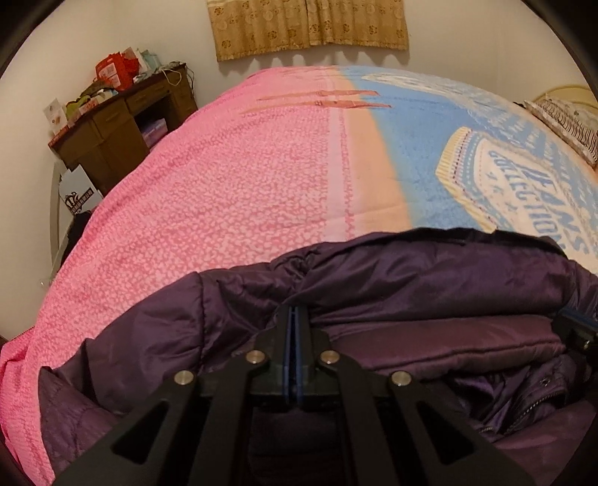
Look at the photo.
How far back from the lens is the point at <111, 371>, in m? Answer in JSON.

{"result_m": 0.084}

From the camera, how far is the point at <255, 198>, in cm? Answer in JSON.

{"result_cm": 19.6}

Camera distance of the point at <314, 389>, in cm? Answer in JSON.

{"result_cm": 6.4}

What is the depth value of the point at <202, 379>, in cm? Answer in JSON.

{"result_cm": 6.7}

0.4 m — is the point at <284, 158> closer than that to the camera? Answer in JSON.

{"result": true}

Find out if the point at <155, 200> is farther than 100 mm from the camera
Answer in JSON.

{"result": true}

